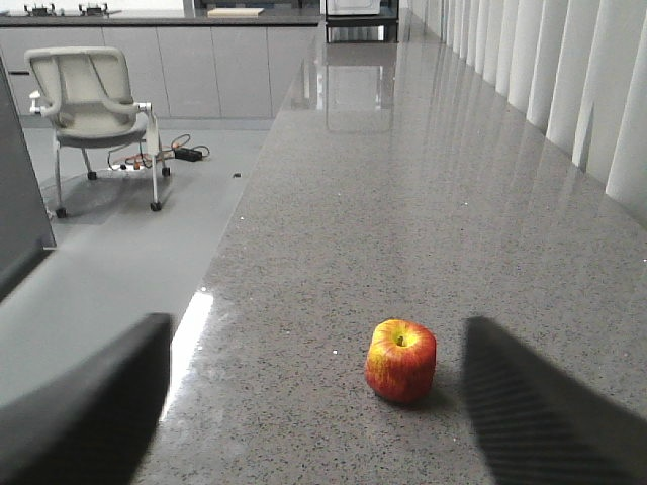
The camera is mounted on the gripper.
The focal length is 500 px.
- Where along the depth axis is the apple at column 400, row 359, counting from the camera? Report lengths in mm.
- 449 millimetres
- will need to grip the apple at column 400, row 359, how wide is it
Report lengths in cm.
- 6.0 centimetres
